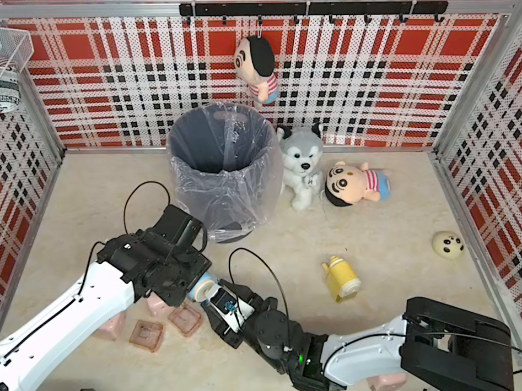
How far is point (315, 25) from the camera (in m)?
0.97
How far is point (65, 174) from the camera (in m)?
1.21
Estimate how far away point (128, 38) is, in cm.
99.8
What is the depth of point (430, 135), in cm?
124.2
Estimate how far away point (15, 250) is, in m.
1.06
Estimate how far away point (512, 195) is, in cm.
97.3
